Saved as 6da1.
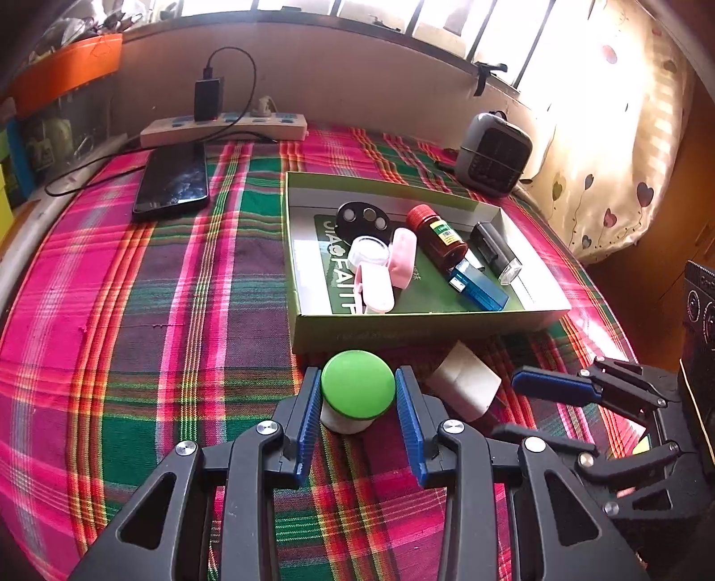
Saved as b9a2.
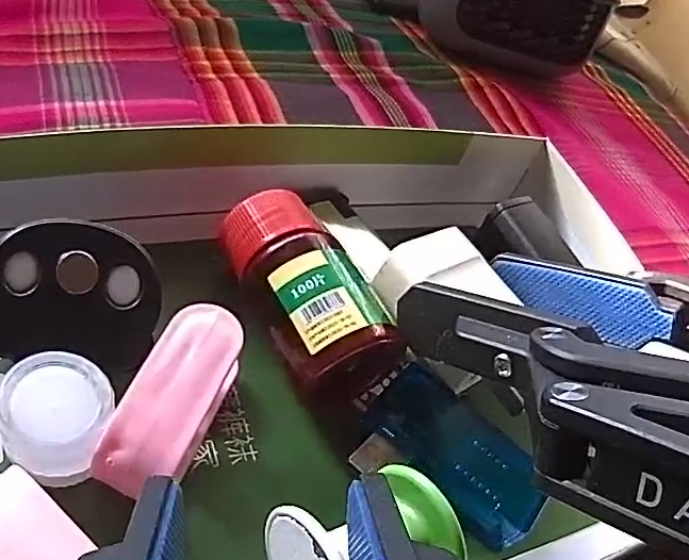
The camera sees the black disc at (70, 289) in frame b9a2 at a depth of 5.7 inches.
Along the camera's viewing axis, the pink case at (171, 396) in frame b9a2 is 5.3 inches out.
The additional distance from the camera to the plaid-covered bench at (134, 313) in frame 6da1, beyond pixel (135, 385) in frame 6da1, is 0.9 inches.
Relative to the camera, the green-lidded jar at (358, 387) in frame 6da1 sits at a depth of 4.0 inches.
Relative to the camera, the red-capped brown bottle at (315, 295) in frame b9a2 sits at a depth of 6.4 inches.
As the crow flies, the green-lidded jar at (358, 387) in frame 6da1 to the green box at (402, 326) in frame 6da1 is 2.0 inches.
